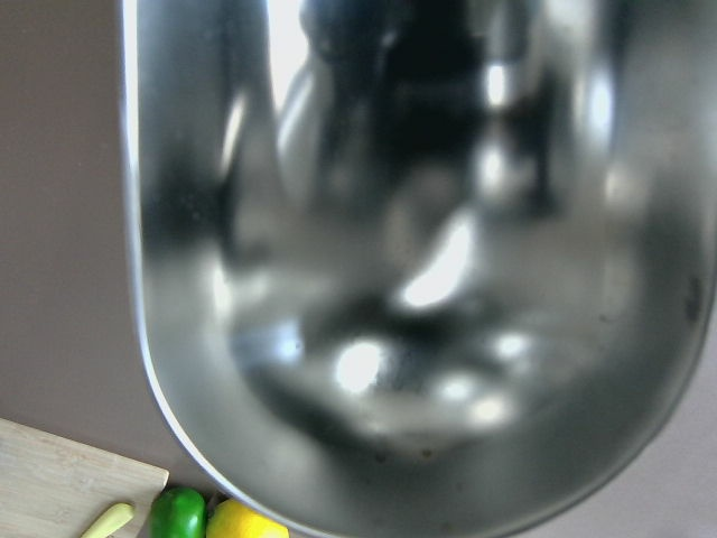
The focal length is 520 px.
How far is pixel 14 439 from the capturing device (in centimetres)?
43.5

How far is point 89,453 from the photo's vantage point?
45.7cm

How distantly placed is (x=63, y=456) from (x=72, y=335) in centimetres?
11.9

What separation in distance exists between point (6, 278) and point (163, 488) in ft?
0.759

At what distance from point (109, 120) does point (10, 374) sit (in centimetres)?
23.3

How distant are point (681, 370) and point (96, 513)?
0.499 metres

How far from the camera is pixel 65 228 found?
373 millimetres

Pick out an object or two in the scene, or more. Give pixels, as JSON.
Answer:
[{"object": "scoop", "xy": [392, 281]}]

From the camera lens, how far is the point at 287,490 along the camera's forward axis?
0.193 metres

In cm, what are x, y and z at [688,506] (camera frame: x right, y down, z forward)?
(38.5, 28.0, 60.4)

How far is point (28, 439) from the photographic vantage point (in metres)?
0.438

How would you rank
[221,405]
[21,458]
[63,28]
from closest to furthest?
[221,405]
[63,28]
[21,458]

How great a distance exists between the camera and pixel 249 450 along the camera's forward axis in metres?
0.197

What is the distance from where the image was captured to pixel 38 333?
1.339 ft

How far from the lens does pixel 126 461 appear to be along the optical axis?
0.469 m

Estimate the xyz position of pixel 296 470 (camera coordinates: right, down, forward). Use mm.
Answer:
(-24, 78, 200)

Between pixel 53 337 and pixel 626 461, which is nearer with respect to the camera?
pixel 626 461

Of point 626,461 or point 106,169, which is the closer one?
point 626,461
